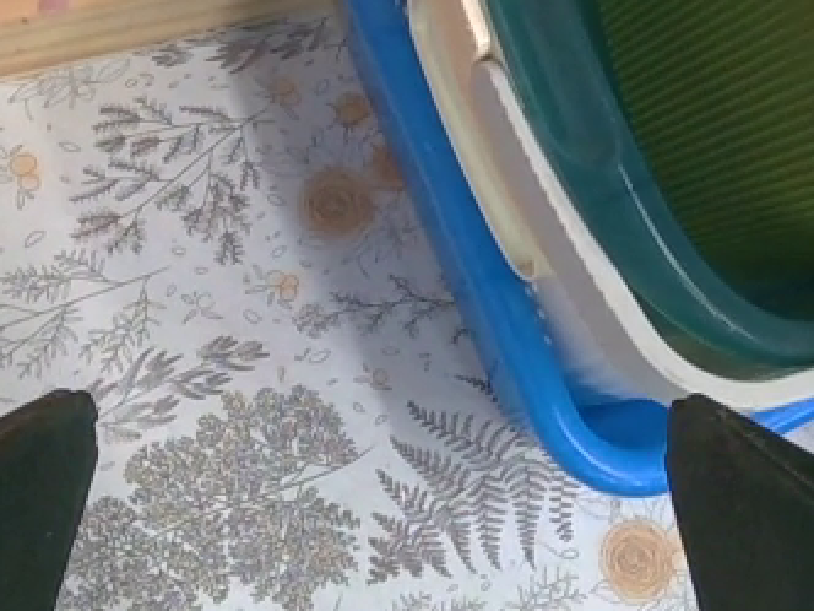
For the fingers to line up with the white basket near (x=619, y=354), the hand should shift 7.7cm right.
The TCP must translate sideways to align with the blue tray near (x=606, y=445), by 8.4cm right.
